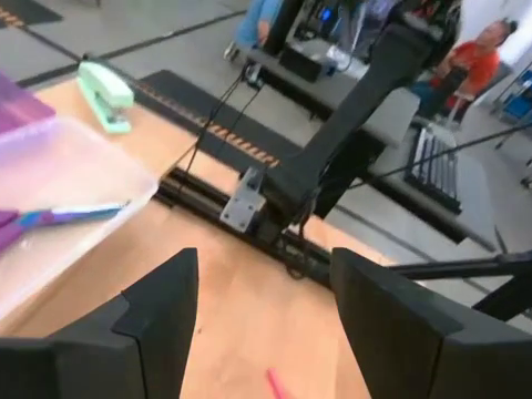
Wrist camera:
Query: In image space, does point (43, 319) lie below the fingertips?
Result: Yes.
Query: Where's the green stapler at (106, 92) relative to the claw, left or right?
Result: Left.
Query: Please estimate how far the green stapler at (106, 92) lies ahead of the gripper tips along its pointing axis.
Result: 363 mm.
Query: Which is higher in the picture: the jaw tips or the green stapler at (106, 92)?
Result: The green stapler at (106, 92).
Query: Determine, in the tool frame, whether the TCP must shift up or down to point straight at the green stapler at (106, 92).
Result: Up.
